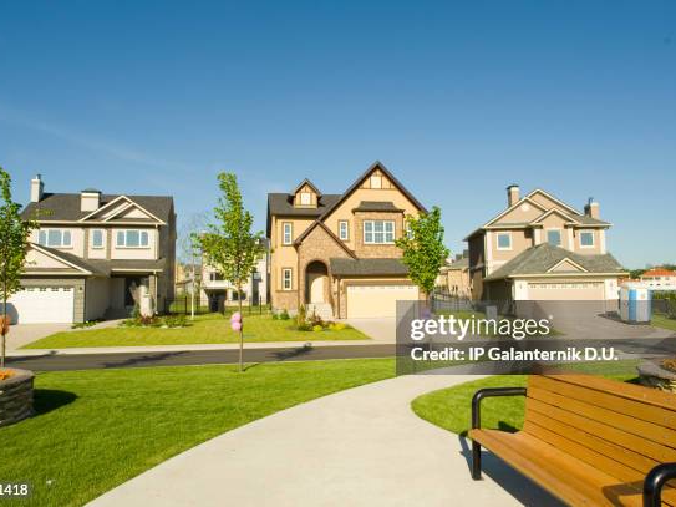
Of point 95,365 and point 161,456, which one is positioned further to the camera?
point 95,365

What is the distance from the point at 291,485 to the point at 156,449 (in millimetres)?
2380

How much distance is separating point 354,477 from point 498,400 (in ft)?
15.3

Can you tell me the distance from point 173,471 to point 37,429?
3.44m

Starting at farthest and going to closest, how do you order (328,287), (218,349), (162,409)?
(328,287) > (218,349) > (162,409)

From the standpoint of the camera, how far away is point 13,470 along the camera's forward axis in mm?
5759

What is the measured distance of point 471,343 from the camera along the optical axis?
783 inches

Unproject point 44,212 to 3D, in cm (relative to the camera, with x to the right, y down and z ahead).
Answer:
(-919, -128, 1444)

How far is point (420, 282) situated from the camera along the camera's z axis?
67.3 feet

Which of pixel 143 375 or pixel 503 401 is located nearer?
pixel 503 401

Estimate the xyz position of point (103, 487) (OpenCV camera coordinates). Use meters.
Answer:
(-2.62, 2.62, 5.18)

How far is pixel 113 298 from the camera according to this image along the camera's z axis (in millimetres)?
36385

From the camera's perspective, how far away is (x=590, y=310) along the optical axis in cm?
3323

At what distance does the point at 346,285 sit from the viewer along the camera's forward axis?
33.6m

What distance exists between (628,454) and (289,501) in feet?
10.3

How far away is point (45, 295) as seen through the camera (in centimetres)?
2921

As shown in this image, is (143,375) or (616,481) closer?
(616,481)

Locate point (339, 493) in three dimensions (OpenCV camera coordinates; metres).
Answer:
(0.01, 2.55, 4.98)

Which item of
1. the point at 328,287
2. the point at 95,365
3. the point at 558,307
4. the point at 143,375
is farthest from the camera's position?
the point at 328,287

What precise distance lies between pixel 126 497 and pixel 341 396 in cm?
531

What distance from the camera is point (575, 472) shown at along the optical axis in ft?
13.5

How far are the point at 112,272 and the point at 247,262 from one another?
17.6 m

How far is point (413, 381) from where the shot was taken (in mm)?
11184
